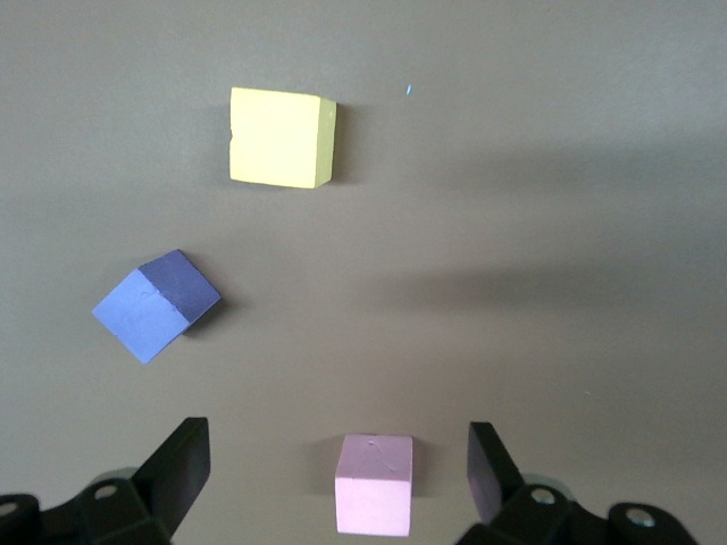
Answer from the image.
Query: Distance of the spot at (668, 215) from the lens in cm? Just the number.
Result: 33.7
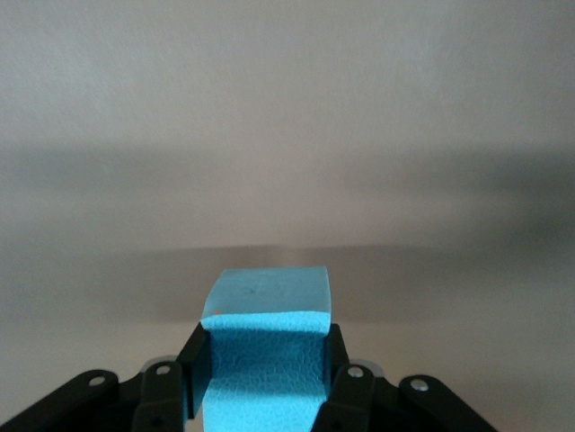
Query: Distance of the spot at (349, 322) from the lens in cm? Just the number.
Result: 28.6
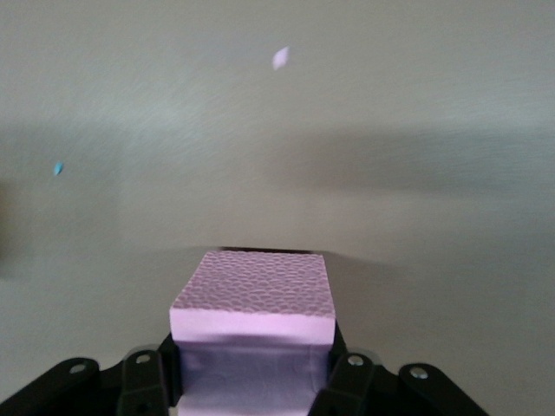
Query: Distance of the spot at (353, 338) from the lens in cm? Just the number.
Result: 19.3
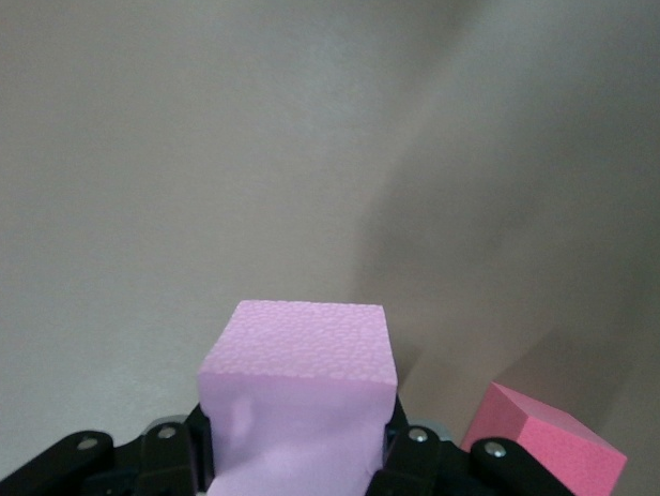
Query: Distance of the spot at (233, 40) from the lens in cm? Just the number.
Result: 27.8
